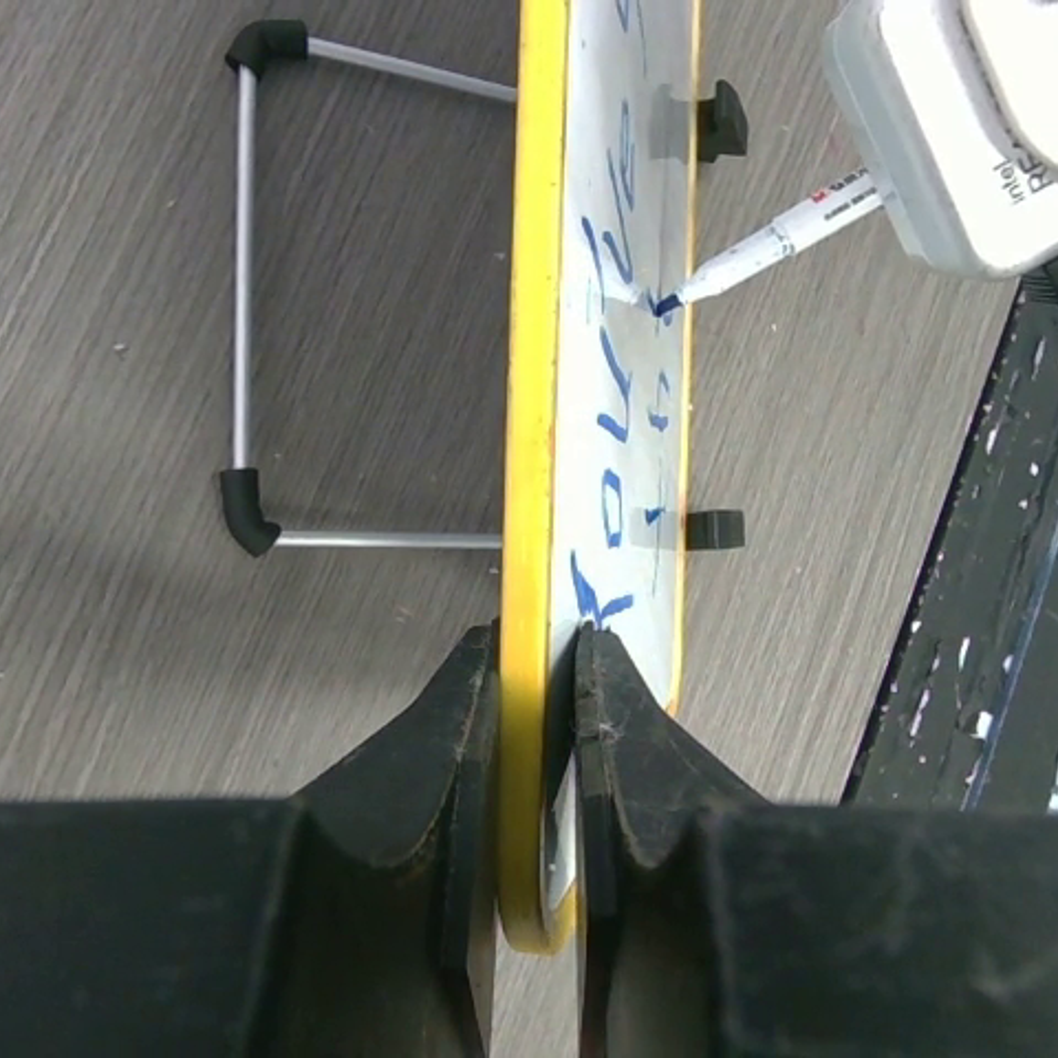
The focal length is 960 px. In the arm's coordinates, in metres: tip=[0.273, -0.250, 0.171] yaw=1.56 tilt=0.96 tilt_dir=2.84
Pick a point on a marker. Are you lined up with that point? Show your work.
Marker: pixel (840, 199)
Where the gripper would land, going straight down: (341, 605)
Error right in the image ≈ 0.092 m
Error up in the image ≈ 0.098 m
Image right, in the arm's axes = (cos(yaw), sin(yaw)) = (cos(1.56), sin(1.56)) = (0.011, 1.000)
Image up, in the arm's axes = (-sin(yaw), cos(yaw)) = (-1.000, 0.011)
Move = error right * image right + error up * image up = 0.092 * (0.011, 1.000) + 0.098 * (-1.000, 0.011) = (-0.097, 0.093) m
Target = tip + move = (0.273, -0.250) + (-0.097, 0.093) = (0.176, -0.157) m
Length of the move = sqrt((-0.097)^2 + 0.093^2) = 0.134 m
Lined up (within 0.02 m)? 0.134 >= 0.02, so no
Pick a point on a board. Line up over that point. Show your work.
Board: pixel (569, 120)
Where the gripper would land, going straight down: (341, 605)
Error right in the image ≈ -0.006 m (measured in the arm's xy plane; from this camera angle, the point appears right of the landing spot)
Error up in the image ≈ 0.071 m
Image right, in the arm's axes = (cos(yaw), sin(yaw)) = (cos(1.56), sin(1.56)) = (0.011, 1.000)
Image up, in the arm's axes = (-sin(yaw), cos(yaw)) = (-1.000, 0.011)
Move = error right * image right + error up * image up = -0.006 * (0.011, 1.000) + 0.071 * (-1.000, 0.011) = (-0.071, -0.005) m
Target = tip + move = (0.273, -0.250) + (-0.071, -0.005) = (0.202, -0.255) m
Length of the move = sqrt((-0.071)^2 + (-0.005)^2) = 0.071 m
Lined up before moving (within 0.02 m)? 0.071 >= 0.02, so no
